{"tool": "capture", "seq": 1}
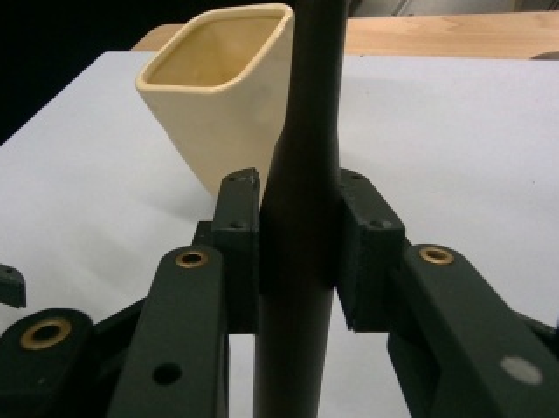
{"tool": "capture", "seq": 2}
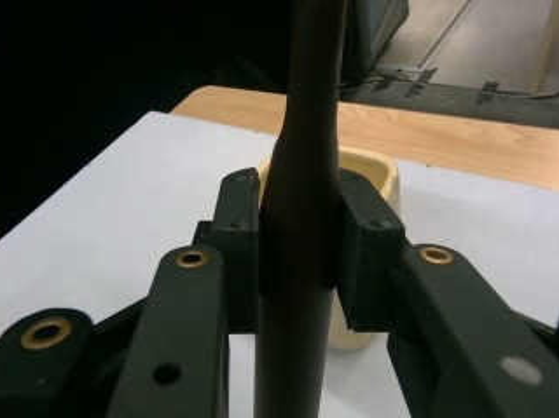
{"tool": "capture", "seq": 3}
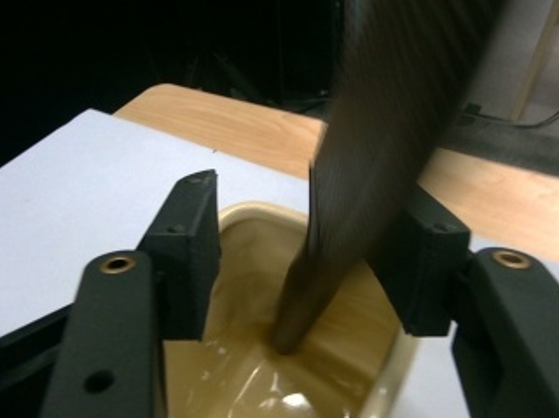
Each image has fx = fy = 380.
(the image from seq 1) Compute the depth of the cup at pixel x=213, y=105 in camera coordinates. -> 0.195 metres
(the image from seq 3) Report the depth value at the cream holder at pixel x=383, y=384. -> 0.096 metres
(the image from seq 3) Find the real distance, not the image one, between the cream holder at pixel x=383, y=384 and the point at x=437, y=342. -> 0.132 metres
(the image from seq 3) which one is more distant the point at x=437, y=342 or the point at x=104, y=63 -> the point at x=104, y=63
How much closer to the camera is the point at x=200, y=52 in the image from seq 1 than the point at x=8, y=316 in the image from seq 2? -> 0.089 metres
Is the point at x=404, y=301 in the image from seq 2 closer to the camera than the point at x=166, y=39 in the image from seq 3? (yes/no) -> yes
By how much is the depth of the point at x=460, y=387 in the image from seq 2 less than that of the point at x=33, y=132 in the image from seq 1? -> 0.405 metres
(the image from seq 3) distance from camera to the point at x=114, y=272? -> 0.068 metres
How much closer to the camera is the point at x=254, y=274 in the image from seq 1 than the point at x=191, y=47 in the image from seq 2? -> 1.244 metres
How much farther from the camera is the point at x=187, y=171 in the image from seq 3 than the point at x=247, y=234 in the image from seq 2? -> 0.259 metres
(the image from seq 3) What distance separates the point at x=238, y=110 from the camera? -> 0.426 metres
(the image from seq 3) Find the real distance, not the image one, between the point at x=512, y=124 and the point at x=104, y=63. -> 1.354 metres
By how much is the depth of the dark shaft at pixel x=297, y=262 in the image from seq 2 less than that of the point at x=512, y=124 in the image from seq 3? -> 1.272 metres
